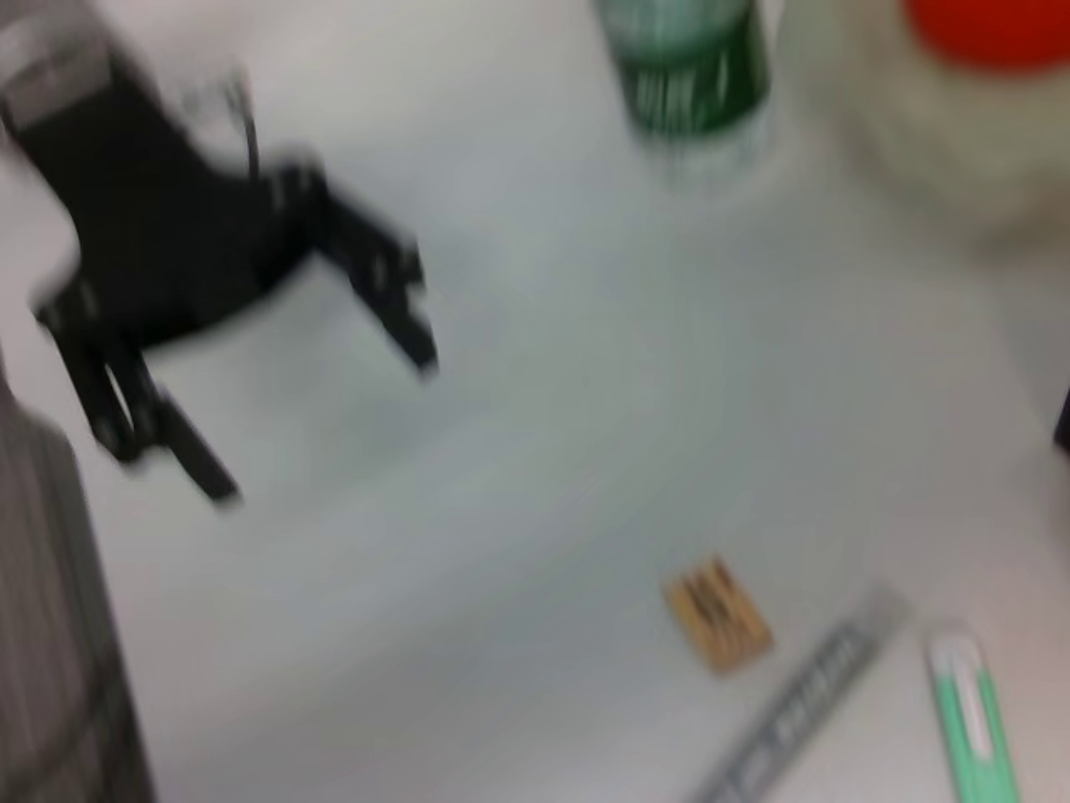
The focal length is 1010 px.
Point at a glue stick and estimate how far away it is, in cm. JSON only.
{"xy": [803, 711], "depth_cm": 30.4}
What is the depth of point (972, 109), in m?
0.404
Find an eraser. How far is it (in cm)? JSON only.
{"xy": [719, 616], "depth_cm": 32.4}
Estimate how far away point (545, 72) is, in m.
0.492
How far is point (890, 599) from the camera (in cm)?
32.3
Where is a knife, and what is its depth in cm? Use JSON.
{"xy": [975, 728], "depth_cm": 28.9}
